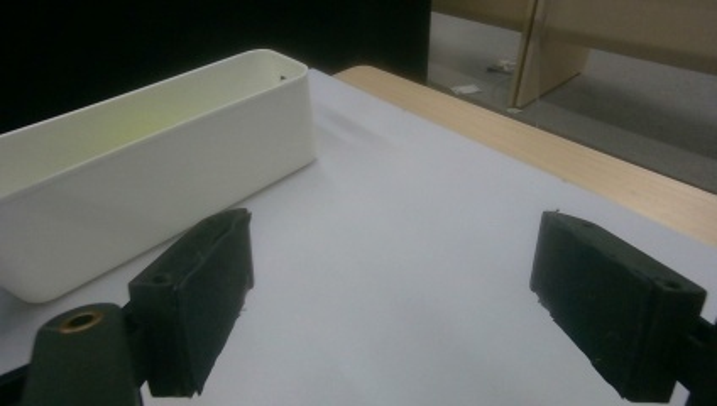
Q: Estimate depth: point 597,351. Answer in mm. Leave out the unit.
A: 77
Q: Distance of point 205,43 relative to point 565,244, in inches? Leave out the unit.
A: 49.1
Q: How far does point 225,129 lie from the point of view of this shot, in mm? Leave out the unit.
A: 294
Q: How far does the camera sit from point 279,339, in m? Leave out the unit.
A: 0.241
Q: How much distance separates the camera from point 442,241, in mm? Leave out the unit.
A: 294
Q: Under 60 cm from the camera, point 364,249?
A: yes
